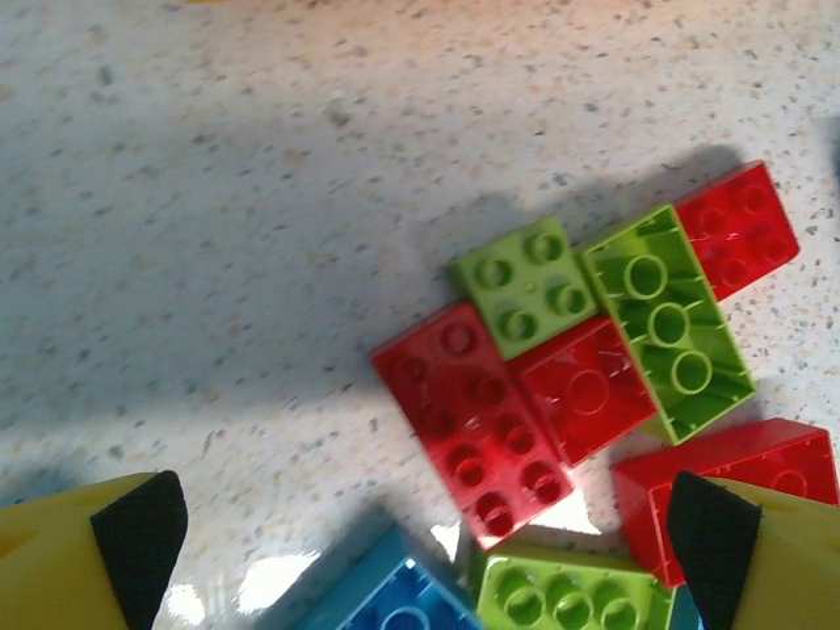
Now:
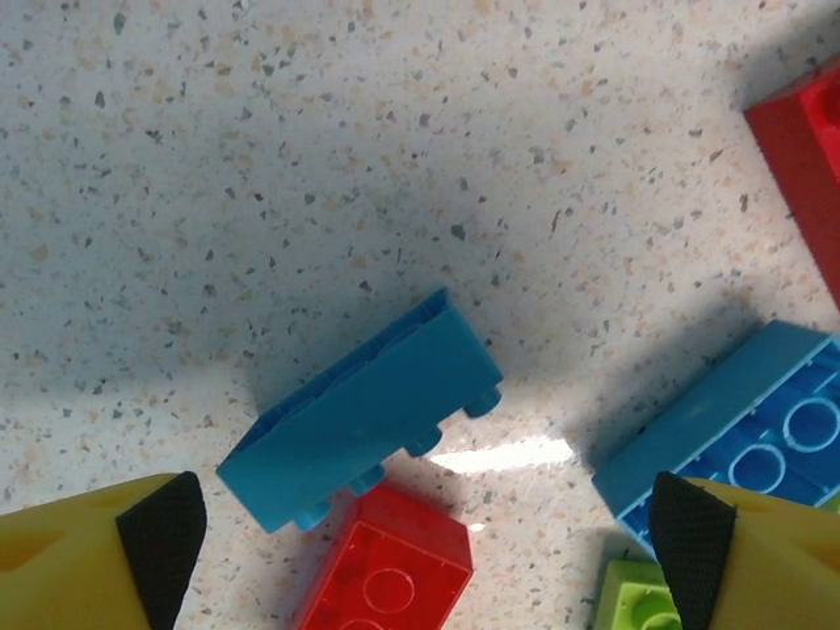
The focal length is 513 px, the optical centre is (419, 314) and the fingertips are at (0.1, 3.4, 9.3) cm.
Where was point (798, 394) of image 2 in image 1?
[396, 601]
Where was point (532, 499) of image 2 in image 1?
out of view
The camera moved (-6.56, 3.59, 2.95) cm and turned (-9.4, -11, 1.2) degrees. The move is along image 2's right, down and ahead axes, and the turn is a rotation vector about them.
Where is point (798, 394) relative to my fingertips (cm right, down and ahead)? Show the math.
Same point in image 1: (396, 601)
Lens distortion: small
With the camera's turn undone = (396, 601) rotated by (9.4, 11, -1.2) degrees = (498, 501)
Shift in x = 498 - 798 = -300 px
Pixels from centre = 498 - 419 = 79 px
Depth = (focal length * move right - pixels from centre * move ahead) / shift = (513 * (-6.56) - 79 * 2.95) / (-300) = (-3365.28 - 233.05) / (-300) = -3598.33 / (-300) = 12.0 cm
Right of the camera = (x - centre x) * depth / focal length = (798 - 419) * 12.0 / 513 = 8.9 cm
Down from the camera = (y - centre y) * depth / focal length = (394 - 314) * 12.0 / 513 = 1.9 cm
Offset = (right, down, depth) - fingertips = (8.9, 1.9, 12.0) - (0.1, 3.4, 9.3) = (8.8, -1.5, 2.7) cm
Between the fingers? no
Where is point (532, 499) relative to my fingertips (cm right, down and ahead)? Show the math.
Same point in image 1: out of view, so can't triangulate
Estimated depth: about 14.4 cm
Right of the camera = (x - centre x) * depth / focal length = (532 - 419) * 14.4 / 513 = 3.2 cm
Down from the camera = (y - centre y) * depth / focal length = (499 - 314) * 14.4 / 513 = 5.2 cm
Offset = (right, down, depth) - fingertips = (3.2, 5.2, 14.4) - (0.1, 3.4, 9.3) = (3.1, 1.8, 5.1) cm
Between the fingers? no
